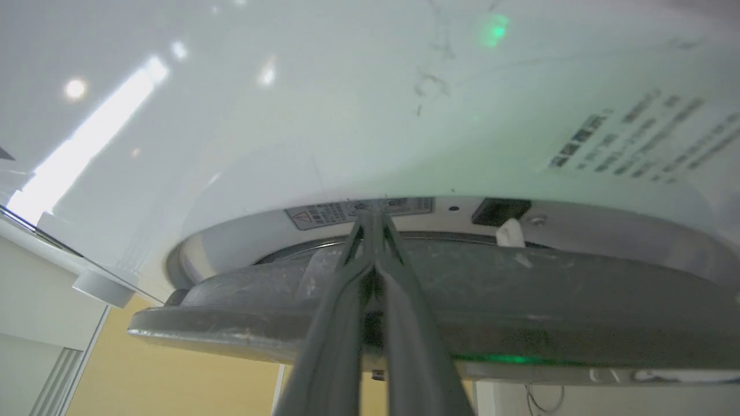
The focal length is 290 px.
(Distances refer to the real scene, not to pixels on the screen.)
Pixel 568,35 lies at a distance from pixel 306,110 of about 2 inches.
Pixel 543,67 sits 2 inches from the camera.
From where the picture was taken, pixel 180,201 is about 4 inches away.
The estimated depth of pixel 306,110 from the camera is 3 inches.
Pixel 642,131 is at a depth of 3 inches.
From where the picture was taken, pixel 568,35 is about 2 inches away.
